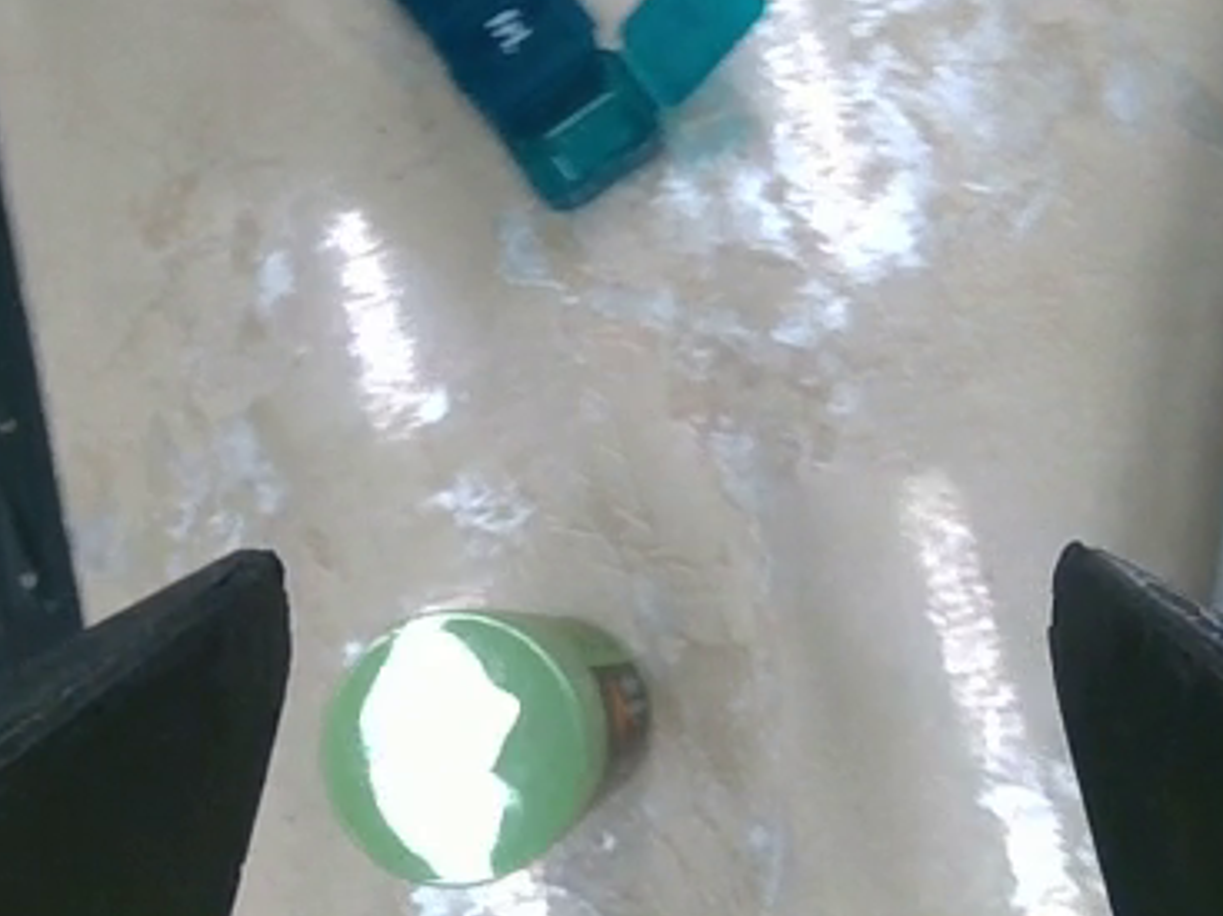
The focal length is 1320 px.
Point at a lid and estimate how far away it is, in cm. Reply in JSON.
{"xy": [464, 747], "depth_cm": 23.5}
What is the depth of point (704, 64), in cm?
33.1
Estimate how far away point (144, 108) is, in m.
0.38
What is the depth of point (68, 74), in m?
0.38
